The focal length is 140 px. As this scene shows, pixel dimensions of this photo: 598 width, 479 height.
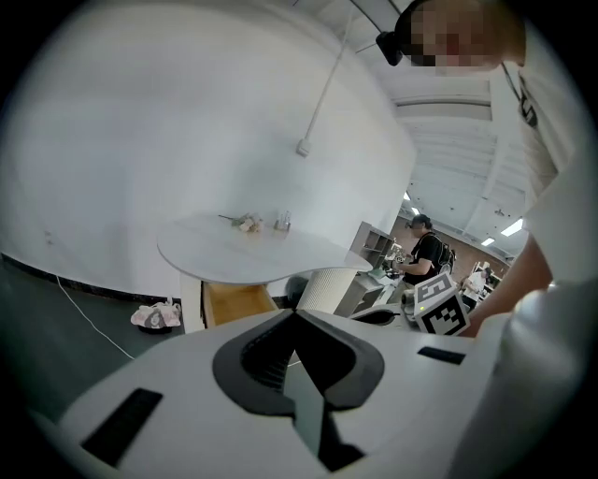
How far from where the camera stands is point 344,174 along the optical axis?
1142mm

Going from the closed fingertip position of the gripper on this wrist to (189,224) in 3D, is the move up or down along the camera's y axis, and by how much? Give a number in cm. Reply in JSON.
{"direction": "up", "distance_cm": 12.5}

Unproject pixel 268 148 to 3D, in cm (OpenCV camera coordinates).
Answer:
(-17.6, -57.0, 77.0)

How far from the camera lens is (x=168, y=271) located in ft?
2.393

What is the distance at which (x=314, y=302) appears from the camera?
99.8 centimetres

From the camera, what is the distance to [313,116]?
804 millimetres

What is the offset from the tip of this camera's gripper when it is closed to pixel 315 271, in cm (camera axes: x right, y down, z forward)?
(12.4, 17.4, 90.3)

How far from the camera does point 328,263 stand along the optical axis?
0.671m

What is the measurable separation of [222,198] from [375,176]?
1503 mm

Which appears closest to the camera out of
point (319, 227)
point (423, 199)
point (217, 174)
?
point (217, 174)

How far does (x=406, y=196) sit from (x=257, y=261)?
397.8cm

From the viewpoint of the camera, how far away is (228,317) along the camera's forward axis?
17.61 inches

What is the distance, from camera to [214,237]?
49.8cm

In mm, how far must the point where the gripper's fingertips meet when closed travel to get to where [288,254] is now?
493

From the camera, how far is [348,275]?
36.16 inches

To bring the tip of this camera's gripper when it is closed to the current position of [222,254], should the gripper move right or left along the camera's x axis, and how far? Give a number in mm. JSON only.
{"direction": "left", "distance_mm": 240}

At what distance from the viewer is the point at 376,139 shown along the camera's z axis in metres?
1.172

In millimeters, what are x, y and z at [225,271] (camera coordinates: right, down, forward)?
(-188, 82, 344)

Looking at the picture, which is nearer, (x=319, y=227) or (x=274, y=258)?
(x=274, y=258)

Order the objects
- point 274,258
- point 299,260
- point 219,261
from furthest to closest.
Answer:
point 299,260, point 274,258, point 219,261

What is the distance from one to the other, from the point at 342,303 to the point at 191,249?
1569mm

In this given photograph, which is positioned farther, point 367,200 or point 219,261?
point 367,200

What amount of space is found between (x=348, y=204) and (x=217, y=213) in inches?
44.34

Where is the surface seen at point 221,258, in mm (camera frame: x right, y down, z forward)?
(-224, 53, 389)

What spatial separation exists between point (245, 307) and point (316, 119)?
1.222 metres

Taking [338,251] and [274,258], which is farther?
[338,251]

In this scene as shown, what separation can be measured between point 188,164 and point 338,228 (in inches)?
51.06
